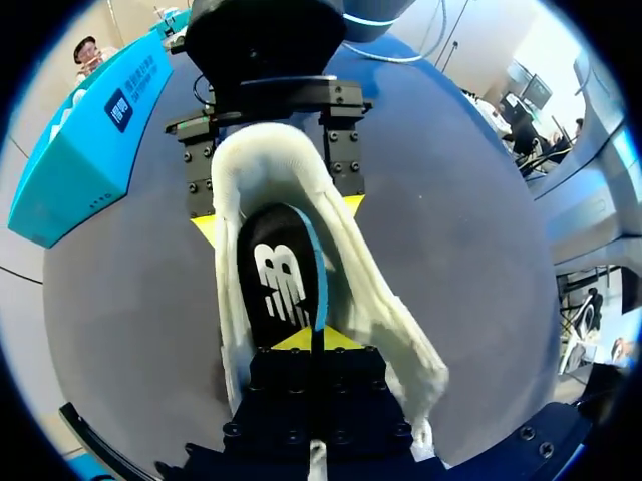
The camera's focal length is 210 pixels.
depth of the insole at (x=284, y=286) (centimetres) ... 10.7
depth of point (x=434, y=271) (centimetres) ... 18.5
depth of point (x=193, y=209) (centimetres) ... 11.3
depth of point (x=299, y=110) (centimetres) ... 11.2
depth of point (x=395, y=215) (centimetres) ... 19.7
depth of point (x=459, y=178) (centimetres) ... 22.2
